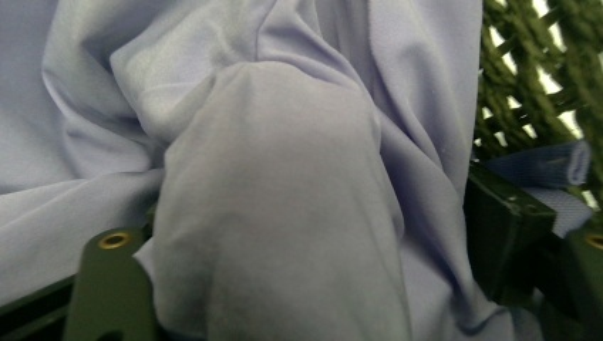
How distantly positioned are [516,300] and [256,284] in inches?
2.65

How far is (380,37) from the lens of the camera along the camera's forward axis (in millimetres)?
74

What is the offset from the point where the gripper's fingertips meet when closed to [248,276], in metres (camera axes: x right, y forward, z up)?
(-0.020, -0.054, -0.018)

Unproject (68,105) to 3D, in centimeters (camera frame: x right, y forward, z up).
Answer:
(-8.4, 11.0, 2.3)

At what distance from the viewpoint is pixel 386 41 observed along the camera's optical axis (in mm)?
74

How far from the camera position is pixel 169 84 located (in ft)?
0.28

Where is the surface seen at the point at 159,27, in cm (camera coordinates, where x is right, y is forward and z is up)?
(-4.3, 9.2, 4.3)

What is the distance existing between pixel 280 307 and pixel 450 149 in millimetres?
56

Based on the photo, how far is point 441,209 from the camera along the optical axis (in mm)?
76

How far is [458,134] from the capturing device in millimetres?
77

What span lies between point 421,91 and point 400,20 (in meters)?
0.02

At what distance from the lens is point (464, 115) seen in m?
0.08

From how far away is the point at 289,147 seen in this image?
0.06 metres

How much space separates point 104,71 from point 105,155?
0.03 metres

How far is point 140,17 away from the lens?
0.310ft

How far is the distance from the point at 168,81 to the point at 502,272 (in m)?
0.10

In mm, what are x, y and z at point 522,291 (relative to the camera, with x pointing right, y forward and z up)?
(55, 77, -30)

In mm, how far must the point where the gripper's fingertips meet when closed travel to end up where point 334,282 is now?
58

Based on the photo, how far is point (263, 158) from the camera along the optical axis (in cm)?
6.2

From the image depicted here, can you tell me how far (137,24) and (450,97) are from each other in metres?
0.09
